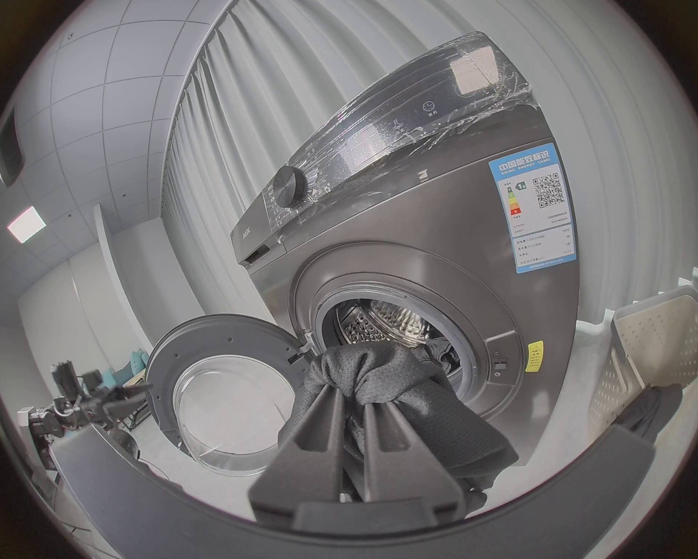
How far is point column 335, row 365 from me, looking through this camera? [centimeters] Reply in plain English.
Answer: Along the camera's viewing axis, point column 335, row 365 is 7.6 cm out.
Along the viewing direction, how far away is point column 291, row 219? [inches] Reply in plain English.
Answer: From the viewpoint of this photo, point column 291, row 219 is 10.8 in away.
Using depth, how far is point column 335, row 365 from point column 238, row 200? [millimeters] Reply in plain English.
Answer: The straight-line distance between point column 335, row 365 and point column 238, row 200 is 1457 mm.
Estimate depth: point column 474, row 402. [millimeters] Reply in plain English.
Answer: Along the camera's viewing axis, point column 474, row 402 is 258 mm out.
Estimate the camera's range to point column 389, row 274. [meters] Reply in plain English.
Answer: The estimated depth of point column 389, row 274 from the camera is 0.251 m.
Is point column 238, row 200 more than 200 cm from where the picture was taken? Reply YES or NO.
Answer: NO
